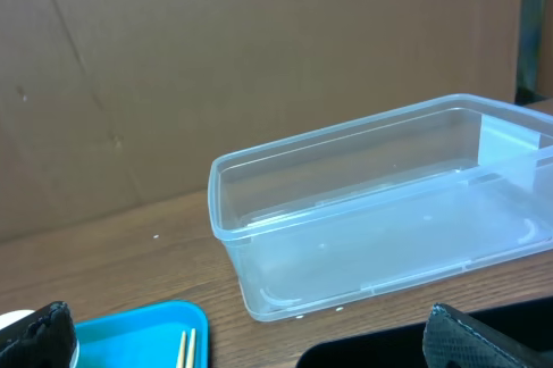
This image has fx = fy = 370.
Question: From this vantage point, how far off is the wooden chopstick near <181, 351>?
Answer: 32.6 cm

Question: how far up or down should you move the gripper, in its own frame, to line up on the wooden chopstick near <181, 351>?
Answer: Down 19.7 cm

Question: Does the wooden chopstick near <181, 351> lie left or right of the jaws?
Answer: Left

